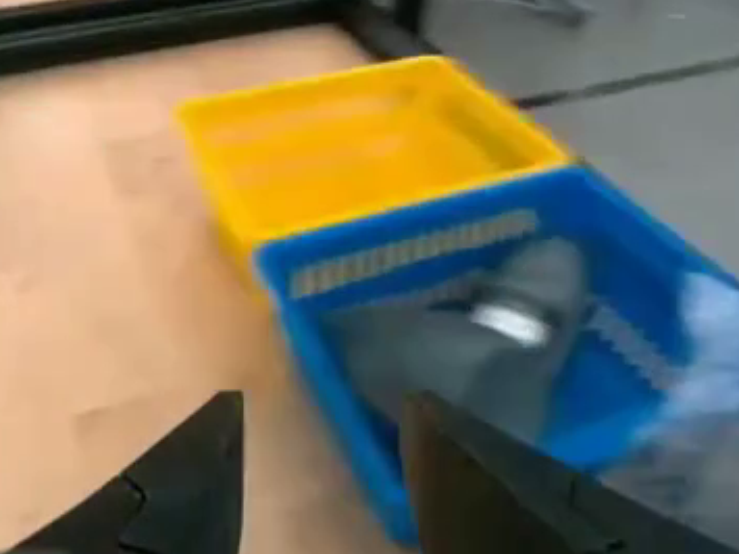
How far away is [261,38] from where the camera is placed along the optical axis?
1.667 feet

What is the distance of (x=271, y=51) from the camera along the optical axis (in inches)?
19.47

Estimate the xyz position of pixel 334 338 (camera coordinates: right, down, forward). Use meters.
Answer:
(-0.012, 0.020, 0.214)

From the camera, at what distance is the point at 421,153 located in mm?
389

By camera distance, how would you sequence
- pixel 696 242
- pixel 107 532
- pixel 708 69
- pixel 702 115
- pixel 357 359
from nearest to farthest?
pixel 107 532 → pixel 357 359 → pixel 696 242 → pixel 702 115 → pixel 708 69

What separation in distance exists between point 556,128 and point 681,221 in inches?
19.70

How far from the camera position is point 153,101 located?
0.429 metres

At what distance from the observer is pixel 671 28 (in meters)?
2.816

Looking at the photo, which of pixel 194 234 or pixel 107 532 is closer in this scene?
pixel 107 532

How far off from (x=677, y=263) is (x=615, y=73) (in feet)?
8.015

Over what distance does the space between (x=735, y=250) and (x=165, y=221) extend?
176.6 cm

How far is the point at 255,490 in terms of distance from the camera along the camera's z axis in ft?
0.775

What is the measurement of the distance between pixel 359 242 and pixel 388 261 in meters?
0.018

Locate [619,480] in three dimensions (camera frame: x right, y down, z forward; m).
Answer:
(0.065, 0.054, 0.189)

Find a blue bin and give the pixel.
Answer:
(569,378)

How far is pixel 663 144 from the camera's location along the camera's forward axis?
2167mm

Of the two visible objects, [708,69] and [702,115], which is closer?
[702,115]

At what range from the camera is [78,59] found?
0.458 meters
